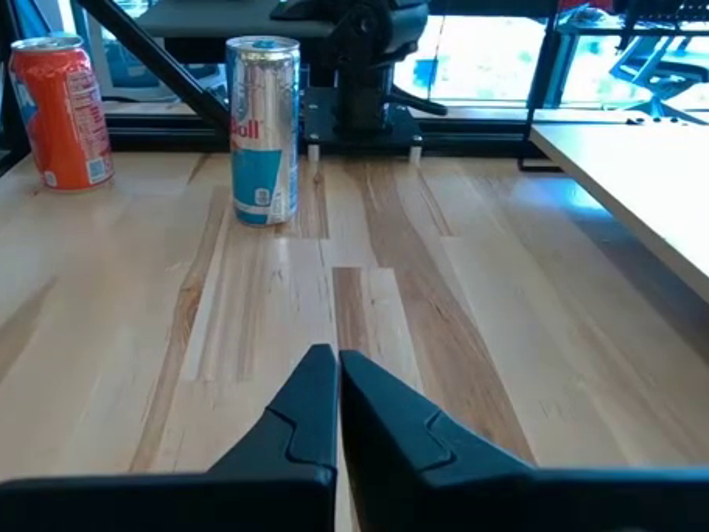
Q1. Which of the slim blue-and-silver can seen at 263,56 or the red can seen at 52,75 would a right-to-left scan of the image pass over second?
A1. the red can

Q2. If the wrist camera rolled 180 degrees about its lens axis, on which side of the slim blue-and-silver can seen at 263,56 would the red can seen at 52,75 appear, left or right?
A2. right

